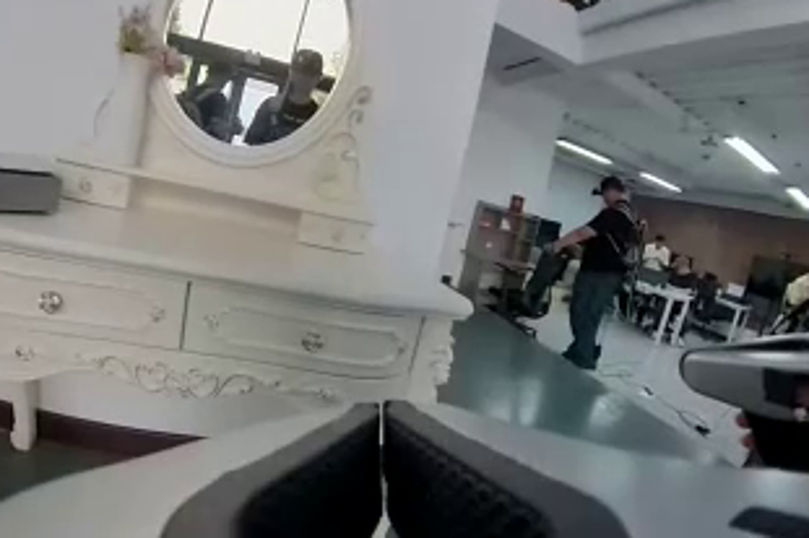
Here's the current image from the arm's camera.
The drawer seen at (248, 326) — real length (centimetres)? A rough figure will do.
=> approx. 38cm
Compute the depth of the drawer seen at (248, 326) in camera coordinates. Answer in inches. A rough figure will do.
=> approx. 23in
